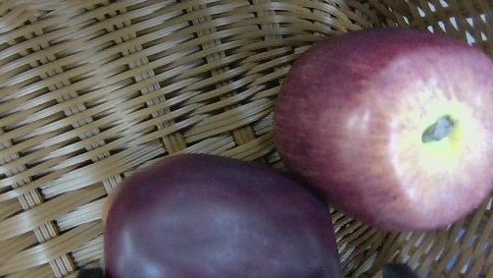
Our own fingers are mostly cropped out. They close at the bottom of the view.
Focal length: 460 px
From the hand camera's perspective, the red apple at (395, 121) is offset from the gripper centerline by 5 centimetres up.
Taken left-right from the claw, the red apple at (395, 121) is located 5 centimetres right.
The maroon apple at (221, 252) lies roughly 2 centimetres from the fingertips.
